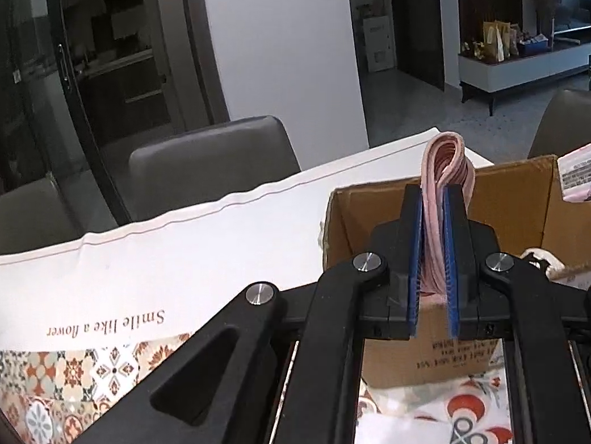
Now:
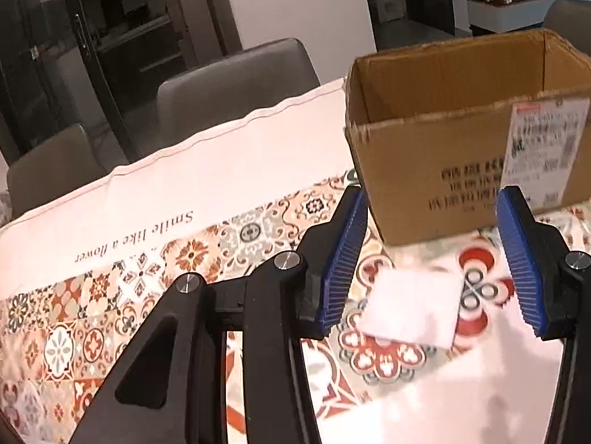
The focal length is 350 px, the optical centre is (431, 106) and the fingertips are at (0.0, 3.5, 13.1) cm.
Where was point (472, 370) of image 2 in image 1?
out of view
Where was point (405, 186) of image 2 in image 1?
[391, 353]
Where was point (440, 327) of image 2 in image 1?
out of view
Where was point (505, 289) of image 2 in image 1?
[495, 439]
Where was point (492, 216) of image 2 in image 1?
[484, 366]
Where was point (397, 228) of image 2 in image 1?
[382, 378]
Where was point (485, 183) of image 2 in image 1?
[480, 347]
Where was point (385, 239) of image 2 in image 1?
[369, 382]
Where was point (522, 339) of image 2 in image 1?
out of view
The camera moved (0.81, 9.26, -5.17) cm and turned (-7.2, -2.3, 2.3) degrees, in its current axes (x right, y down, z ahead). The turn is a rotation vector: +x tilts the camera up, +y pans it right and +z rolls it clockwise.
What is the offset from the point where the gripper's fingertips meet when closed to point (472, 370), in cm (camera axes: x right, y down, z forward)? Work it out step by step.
In image 1: out of view, so can't triangulate
Estimated depth ≈ 21.2 cm
Right of the camera ≈ 3.1 cm
Down from the camera ≈ 20.3 cm
Offset = (right, down, depth) - fingertips = (3.1, 20.3, 21.2) - (0.0, 3.5, 13.1) = (3.1, 16.8, 8.1) cm
If I closed now, would that point be between the fingertips? no
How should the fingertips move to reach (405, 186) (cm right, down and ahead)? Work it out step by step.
In image 1: (391, 353)
Lens distortion: too large to triangulate
Estimated depth ≈ 29.0 cm
Right of the camera = (x - centre x) × depth / focal length = (405 - 431) × 29.0 / 350 = -2.2 cm
Down from the camera = (y - centre y) × depth / focal length = (186 - 106) × 29.0 / 350 = 6.6 cm
Offset = (right, down, depth) - fingertips = (-2.2, 6.6, 29.0) - (0.0, 3.5, 13.1) = (-2.2, 3.1, 15.9) cm
If I closed now, would that point be between the fingertips? no
